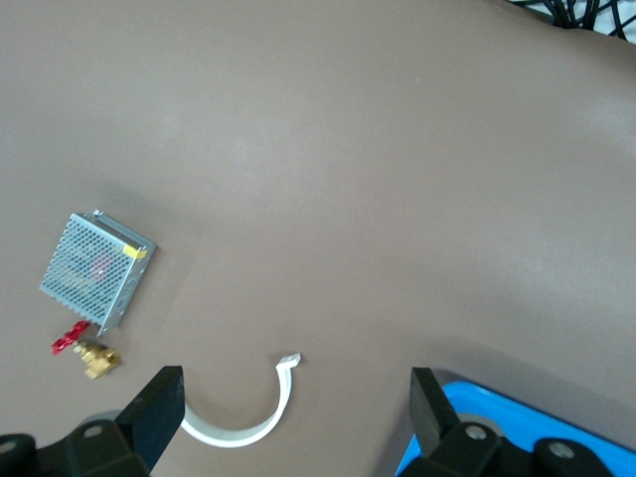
Is the gap between the camera and the spot at pixel 325,112 smaller than 100 cm? Answer yes or no.
Yes.
Is the gap between the camera and the spot at pixel 575,82 smaller than 20 cm? Answer yes or no.
No.
Is the gap between the camera and the spot at pixel 143,162 smaller than 20 cm? Answer yes or no.
No.
Is the gap between the camera and the spot at pixel 311,257 smaller than 90 cm? Answer yes or no.
Yes.
